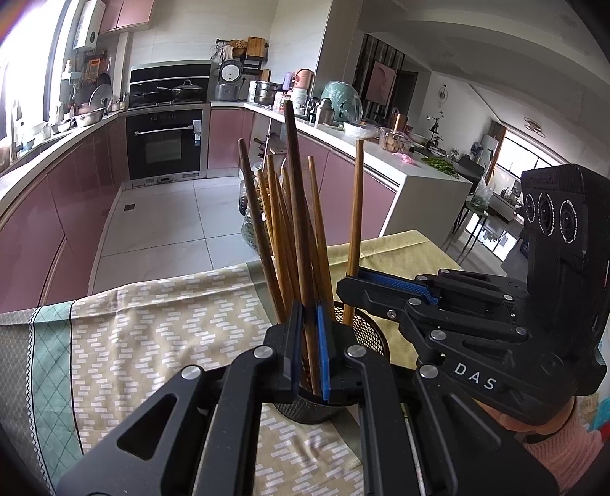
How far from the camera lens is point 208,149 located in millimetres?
2030

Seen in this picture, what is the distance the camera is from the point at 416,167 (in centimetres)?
79.0

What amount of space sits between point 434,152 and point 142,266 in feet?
8.60

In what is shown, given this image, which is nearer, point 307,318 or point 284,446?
point 307,318

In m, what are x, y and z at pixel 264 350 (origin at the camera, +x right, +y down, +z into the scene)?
(-0.016, 0.039, 0.080)

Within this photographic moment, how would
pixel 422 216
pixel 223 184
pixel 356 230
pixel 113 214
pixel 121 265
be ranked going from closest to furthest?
pixel 356 230 < pixel 422 216 < pixel 121 265 < pixel 113 214 < pixel 223 184

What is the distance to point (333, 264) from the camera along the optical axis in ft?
1.23

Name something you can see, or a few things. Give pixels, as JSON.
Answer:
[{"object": "dark brown chopstick", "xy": [295, 198]}]

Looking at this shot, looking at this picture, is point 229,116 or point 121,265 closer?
point 121,265

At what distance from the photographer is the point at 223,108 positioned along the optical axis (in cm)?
182.9

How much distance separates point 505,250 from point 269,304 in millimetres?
4491

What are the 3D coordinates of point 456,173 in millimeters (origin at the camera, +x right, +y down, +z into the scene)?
(715, -351, 930)

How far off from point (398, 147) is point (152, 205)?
1886mm

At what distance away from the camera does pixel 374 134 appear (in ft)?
3.26

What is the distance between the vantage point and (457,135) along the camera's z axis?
416.0 centimetres

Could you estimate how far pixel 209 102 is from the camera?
1.80 metres

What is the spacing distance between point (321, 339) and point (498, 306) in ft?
0.37

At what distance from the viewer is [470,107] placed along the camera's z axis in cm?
378.6
